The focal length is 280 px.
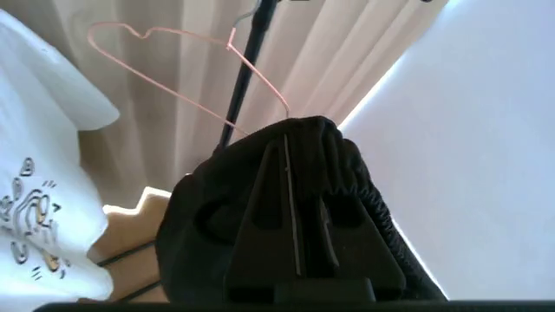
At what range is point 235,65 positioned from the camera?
835mm

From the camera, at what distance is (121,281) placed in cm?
112.2

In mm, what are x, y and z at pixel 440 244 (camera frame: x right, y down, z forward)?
(810, 433, 1386)

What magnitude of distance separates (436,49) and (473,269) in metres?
0.992

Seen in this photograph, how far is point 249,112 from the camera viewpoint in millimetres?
1143

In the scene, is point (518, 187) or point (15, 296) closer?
point (15, 296)

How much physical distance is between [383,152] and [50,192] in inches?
56.10

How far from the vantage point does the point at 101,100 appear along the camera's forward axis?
23.09 inches

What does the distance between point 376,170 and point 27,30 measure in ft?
5.058

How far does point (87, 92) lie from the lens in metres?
0.546

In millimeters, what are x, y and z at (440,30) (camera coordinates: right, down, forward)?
(665, -508, 1136)

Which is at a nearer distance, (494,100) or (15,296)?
(15,296)

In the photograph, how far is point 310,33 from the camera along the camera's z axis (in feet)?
2.764

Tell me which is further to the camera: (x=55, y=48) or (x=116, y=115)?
(x=116, y=115)

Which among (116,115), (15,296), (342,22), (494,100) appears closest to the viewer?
(15,296)

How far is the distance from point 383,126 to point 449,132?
33.4cm

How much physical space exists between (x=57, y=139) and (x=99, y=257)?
2.697 feet

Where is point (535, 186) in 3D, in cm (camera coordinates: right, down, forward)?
(92.2, 10.7, 100.2)

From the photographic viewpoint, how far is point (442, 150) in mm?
1260

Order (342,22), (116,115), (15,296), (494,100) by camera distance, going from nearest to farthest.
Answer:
(15,296) → (116,115) → (342,22) → (494,100)

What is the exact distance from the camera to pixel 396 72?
1.347 metres

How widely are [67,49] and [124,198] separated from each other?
77.5 cm

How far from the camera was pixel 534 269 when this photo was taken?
1.075 m
